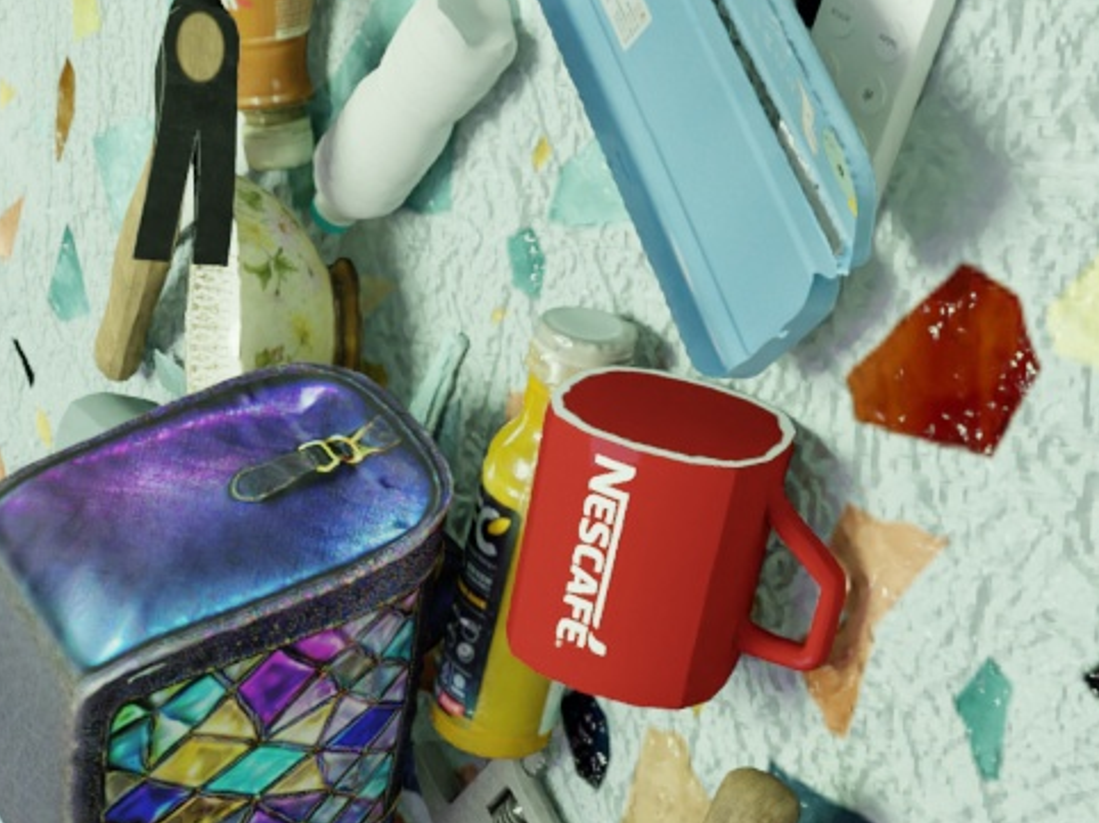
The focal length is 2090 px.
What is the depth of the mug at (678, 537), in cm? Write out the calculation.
Edge pixels: (672, 375), (672, 710)
Real size: about 12.0 cm
Apparent size = 710 - 375 = 335 px
Depth = focal length * real size / apparent size = 2090 * 12.0 / 335 = 74.9 cm
